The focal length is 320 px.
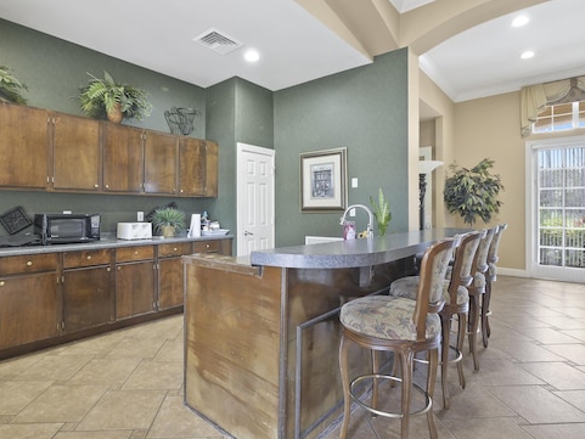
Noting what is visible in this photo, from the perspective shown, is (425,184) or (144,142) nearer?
(144,142)

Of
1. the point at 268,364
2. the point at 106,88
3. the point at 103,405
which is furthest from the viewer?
the point at 106,88

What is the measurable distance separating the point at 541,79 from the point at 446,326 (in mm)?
5826

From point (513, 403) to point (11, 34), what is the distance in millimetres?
5128

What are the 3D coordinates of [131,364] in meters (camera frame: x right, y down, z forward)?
(-1.31, 1.17, 2.54)

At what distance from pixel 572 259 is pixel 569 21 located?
3.78m

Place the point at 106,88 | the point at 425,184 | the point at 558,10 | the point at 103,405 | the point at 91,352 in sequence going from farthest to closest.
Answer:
the point at 425,184 > the point at 558,10 > the point at 106,88 > the point at 91,352 > the point at 103,405

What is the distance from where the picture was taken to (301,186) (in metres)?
4.81

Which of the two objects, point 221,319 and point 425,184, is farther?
point 425,184

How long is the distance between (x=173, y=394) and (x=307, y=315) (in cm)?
123

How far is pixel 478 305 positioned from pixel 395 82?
2671 millimetres

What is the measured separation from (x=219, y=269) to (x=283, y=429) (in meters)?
0.81

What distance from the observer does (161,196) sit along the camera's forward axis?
4.05 meters

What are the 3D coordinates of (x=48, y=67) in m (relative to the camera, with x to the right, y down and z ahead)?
(-2.56, -1.59, 3.16)

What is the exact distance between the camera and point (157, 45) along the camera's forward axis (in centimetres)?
346

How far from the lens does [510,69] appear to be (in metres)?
5.52

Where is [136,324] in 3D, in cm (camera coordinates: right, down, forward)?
(-171, 114, 342)

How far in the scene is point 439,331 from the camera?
1.66m

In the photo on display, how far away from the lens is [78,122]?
3099mm

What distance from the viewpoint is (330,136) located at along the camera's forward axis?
4522mm

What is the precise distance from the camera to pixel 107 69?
11.9ft

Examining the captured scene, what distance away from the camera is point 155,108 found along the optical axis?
4.10 meters

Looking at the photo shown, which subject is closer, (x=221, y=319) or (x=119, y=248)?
(x=221, y=319)
